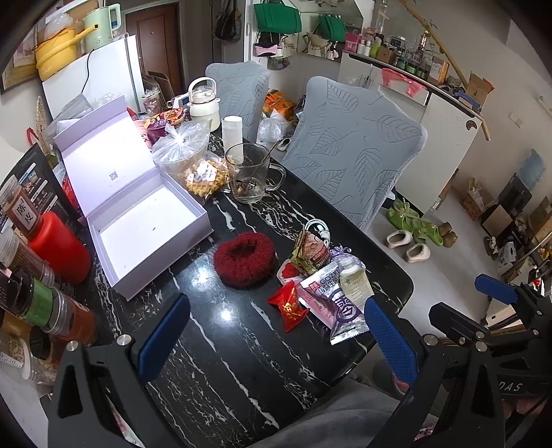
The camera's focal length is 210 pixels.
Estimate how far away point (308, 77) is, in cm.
179.6
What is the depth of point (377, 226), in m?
1.395
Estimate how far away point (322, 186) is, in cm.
69.9
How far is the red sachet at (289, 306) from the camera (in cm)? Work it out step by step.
Physical span ≈ 6.1 cm
Opposite edges: (279, 289), (299, 323)
Apparent span = sqrt((299 - 279)^2 + (323 - 289)^2) = 39 px
Distance = focal length * physical span / apparent span = 210 * 6.1 / 39 = 32.8 cm
